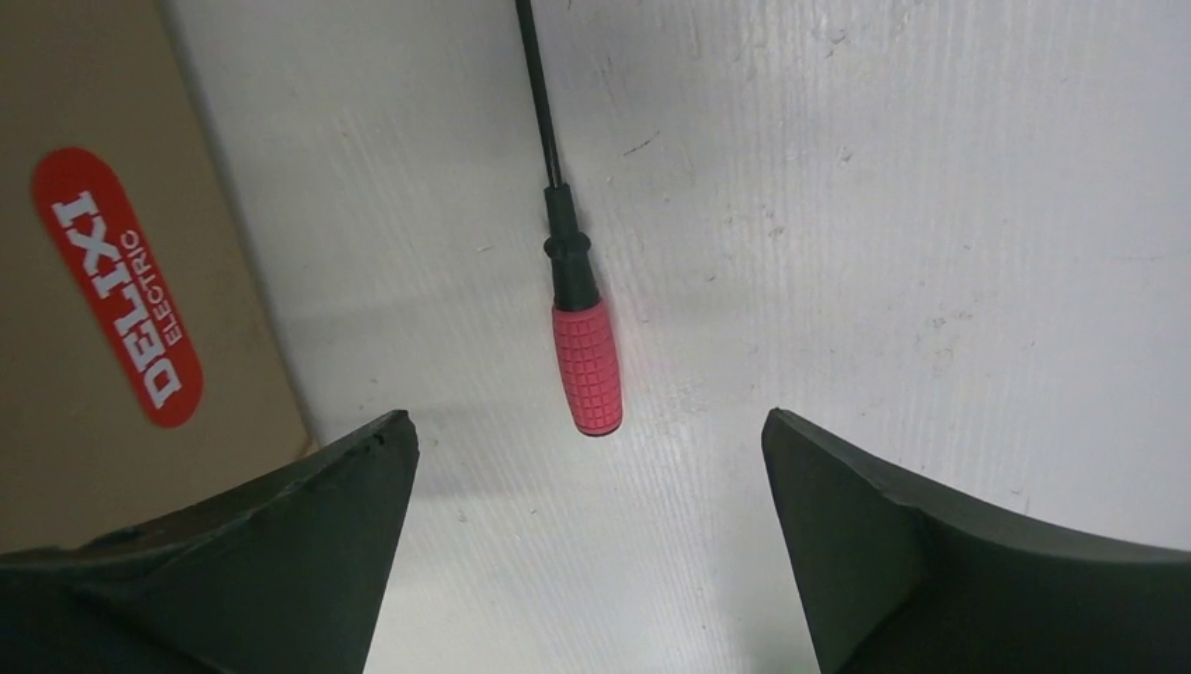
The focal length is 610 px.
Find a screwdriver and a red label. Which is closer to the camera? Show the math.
Screwdriver: at (584, 343), depth ≈ 21.5 cm
Red label: at (84, 209), depth ≈ 14.3 cm
Depths: 14.3 < 21.5
Closer: red label
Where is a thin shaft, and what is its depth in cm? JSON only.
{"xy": [531, 63], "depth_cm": 18.2}
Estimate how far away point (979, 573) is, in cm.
6.6
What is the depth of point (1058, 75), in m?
0.180
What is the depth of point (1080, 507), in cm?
27.7
